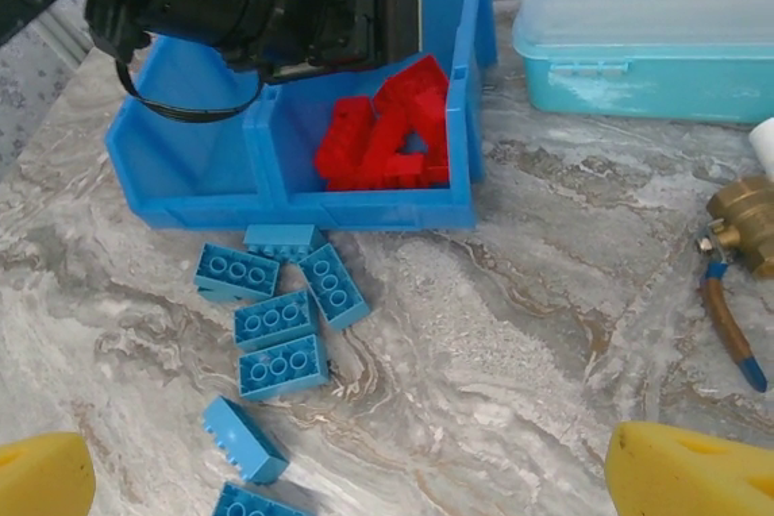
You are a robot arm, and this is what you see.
Operator: As seen in the frame, should the bright blue plastic tray at (231, 174) be carried up or down to reach the light blue brick at (285, 368)?
Robot: down
Operator: Does the light blue brick at (285, 368) have a width above 0.019 m?
Robot: yes
Operator: Is the light blue lego at (250, 449) narrow enough to fit between fingers with a 0.011 m opening?
Robot: no
Operator: The brass fitting at (742, 205) is where the bright blue plastic tray at (231, 174) has to end up. Which way does it move, left or right?
Robot: right
Operator: The brass fitting at (742, 205) stays where it is. Does the light blue brick at (285, 368) need to be moved left or right to reach it?
Robot: right
Operator: can you tell me if the light blue brick at (285, 368) is down or up from the light blue lego at (250, 449) in the picture?
Robot: up
Operator: In the picture, would the light blue lego at (250, 449) be moved right or left to get to the brass fitting at (742, 205)?
Robot: right
